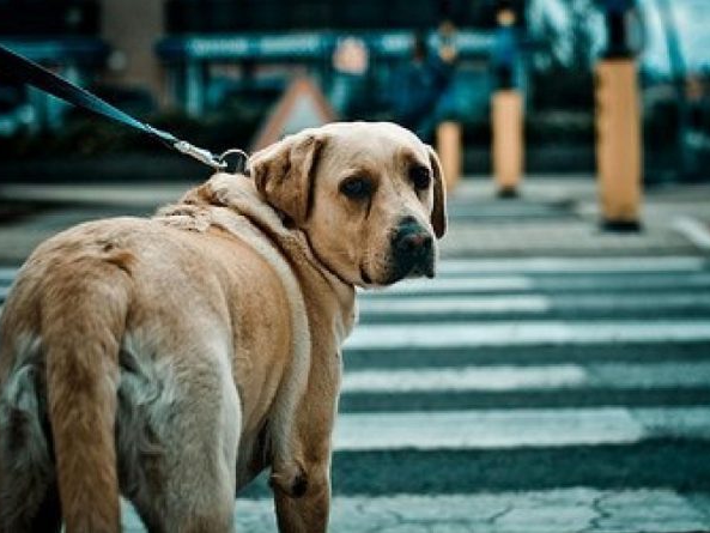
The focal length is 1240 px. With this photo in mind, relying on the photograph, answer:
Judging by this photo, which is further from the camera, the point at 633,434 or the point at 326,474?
the point at 633,434

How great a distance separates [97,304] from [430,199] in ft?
4.20

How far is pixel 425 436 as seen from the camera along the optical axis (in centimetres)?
510

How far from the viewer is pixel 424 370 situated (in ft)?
21.0

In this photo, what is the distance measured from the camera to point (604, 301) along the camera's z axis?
333 inches

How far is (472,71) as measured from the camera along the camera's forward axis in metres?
44.5

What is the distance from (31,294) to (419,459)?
8.80ft

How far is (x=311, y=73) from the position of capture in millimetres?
44555

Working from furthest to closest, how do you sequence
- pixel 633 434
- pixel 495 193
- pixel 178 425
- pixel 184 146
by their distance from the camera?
1. pixel 495 193
2. pixel 633 434
3. pixel 184 146
4. pixel 178 425

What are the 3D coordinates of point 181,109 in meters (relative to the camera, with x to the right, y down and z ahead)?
(-4.09, -3.69, 29.24)

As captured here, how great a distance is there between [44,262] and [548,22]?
153ft

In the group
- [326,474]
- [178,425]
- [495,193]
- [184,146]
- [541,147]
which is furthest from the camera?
[541,147]

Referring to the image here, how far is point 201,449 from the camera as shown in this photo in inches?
87.8

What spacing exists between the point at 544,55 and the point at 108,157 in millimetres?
24954

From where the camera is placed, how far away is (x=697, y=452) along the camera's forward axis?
4831 mm

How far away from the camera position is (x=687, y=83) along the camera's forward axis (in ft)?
116

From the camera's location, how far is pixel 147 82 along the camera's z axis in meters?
44.9

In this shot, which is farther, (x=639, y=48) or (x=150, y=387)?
(x=639, y=48)

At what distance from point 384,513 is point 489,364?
2474 millimetres

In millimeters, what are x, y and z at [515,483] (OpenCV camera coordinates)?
(578, 780, 4454)

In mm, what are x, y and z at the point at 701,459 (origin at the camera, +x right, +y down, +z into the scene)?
(1327, 739, 4733)

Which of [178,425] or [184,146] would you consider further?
[184,146]

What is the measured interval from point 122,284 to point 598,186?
67.4 ft
